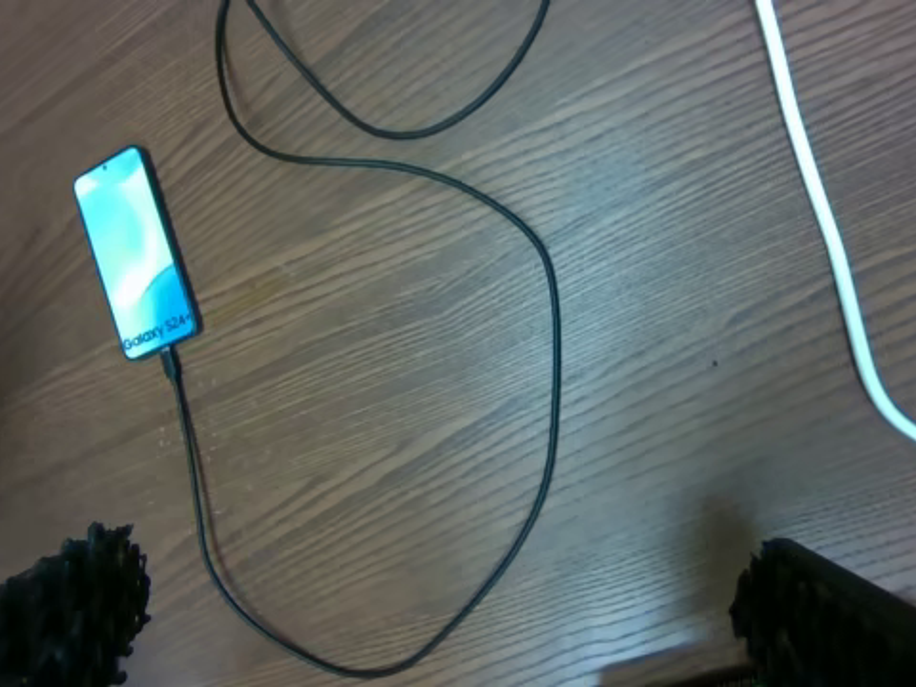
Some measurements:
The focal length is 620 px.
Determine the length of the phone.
15.6cm.
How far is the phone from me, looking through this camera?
48.7cm.
